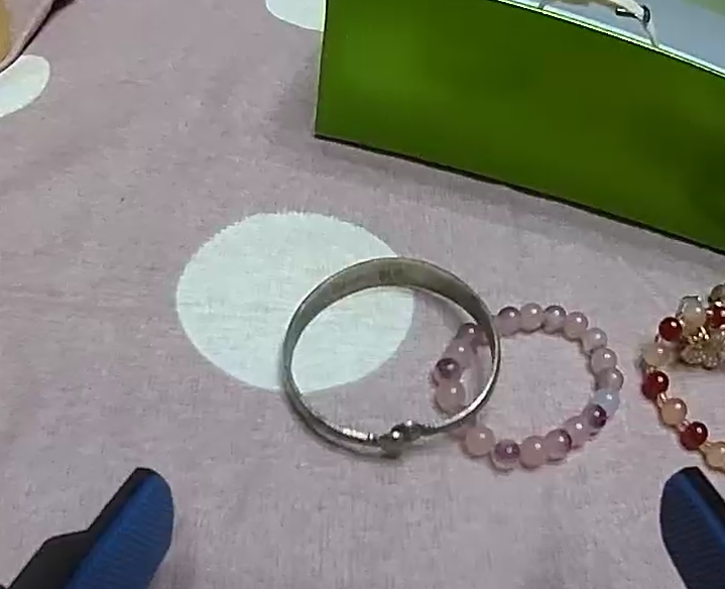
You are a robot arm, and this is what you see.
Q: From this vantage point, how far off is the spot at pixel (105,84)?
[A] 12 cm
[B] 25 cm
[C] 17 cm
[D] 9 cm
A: B
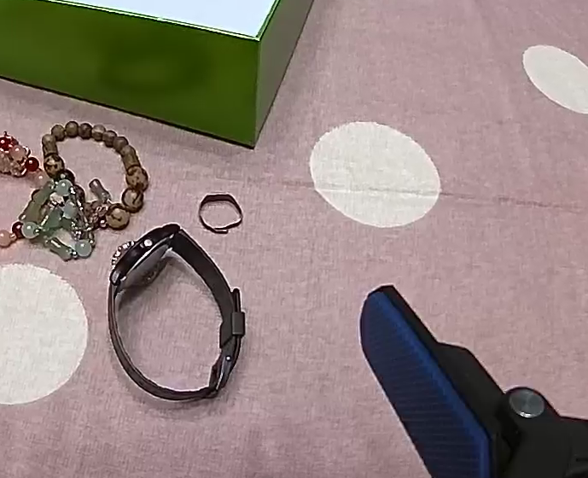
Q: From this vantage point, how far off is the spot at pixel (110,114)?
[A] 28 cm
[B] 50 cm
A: A
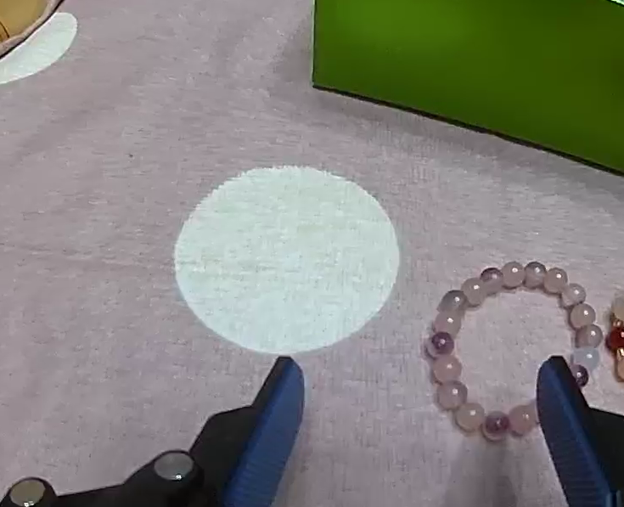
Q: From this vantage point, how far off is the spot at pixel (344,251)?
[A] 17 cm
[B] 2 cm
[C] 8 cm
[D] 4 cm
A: A
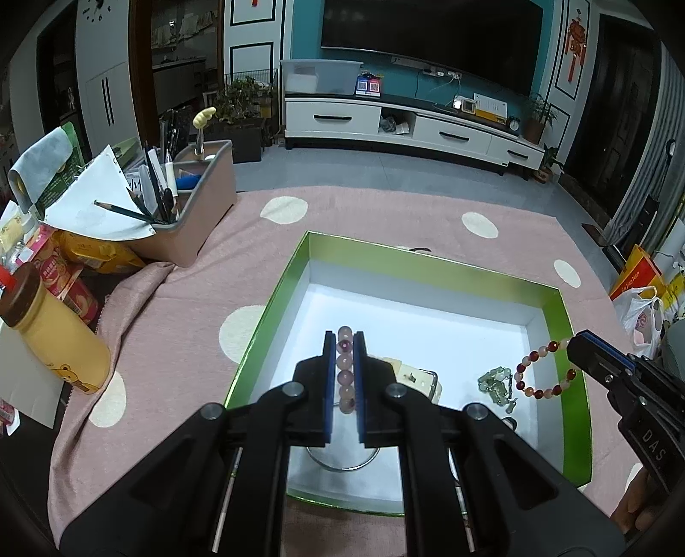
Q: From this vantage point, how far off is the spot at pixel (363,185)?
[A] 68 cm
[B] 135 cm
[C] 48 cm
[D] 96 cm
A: B
